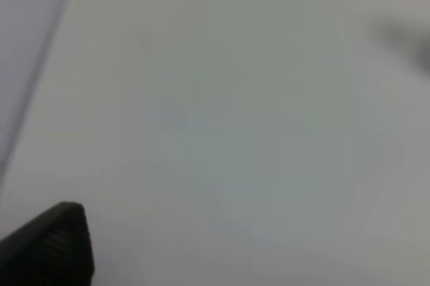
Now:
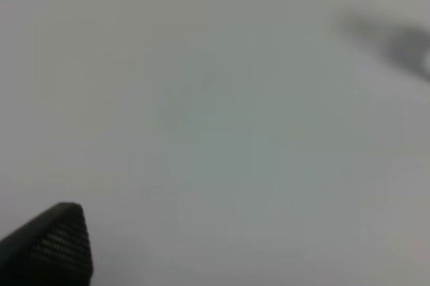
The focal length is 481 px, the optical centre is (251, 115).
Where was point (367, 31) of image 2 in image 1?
[398, 38]
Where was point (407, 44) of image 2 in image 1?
out of view
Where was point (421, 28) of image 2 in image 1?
out of view
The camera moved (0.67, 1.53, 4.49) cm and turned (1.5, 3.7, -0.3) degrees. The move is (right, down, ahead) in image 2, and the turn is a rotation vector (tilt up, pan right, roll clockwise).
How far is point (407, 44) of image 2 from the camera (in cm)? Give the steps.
Match in image 1: out of view, so can't triangulate
Depth by eye ≈ 46.3 cm
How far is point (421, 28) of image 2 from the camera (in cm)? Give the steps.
Match in image 1: out of view, so can't triangulate
Depth by eye ≈ 48.1 cm
